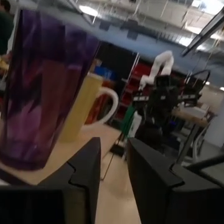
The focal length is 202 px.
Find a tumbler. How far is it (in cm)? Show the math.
Location: (44, 93)
Edges: (13, 167), (61, 22)
Span in pixels = sqrt((61 - 13)**2 + (167 - 22)**2) = 153 px
Actual span ~ 15.9 cm
Depth = focal length * actual span / span in pixels = 202 * 15.9 / 153 = 21.0 cm
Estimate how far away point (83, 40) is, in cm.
19.5
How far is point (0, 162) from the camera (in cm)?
22.2
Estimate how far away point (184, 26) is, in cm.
390.0
